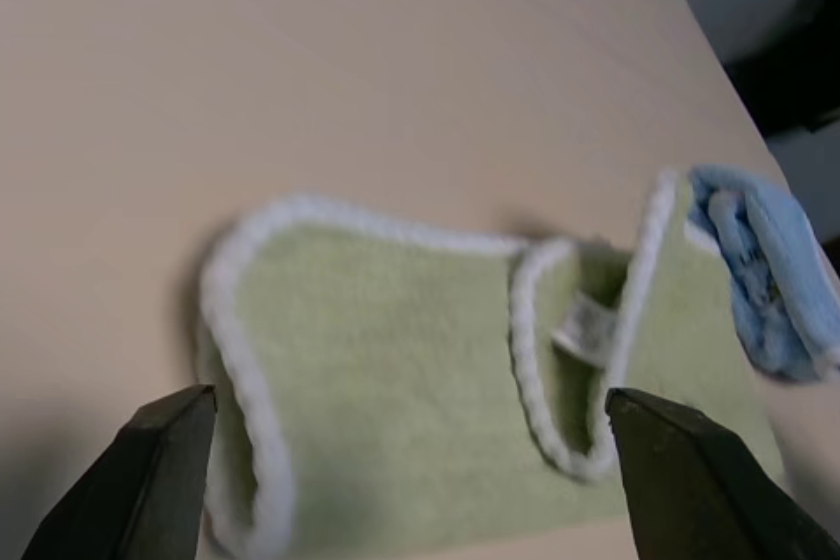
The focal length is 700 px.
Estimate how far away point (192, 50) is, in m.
0.246
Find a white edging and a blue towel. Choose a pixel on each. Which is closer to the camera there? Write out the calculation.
White edging: at (590, 467), depth ≈ 25.7 cm
Blue towel: at (797, 332), depth ≈ 45.3 cm
Depths: 25.7 < 45.3
Closer: white edging
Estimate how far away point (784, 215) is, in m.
0.488
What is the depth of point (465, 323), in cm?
26.0
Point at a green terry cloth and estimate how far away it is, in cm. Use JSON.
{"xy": [404, 409], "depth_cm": 22.4}
